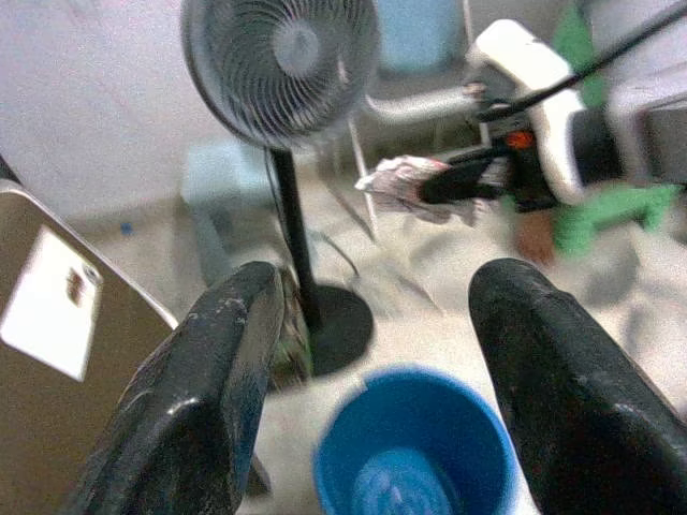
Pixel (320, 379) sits 95.6 centimeters from the camera.
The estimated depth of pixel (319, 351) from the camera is 99.0 centimeters.
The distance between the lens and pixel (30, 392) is 22.5 centimeters.
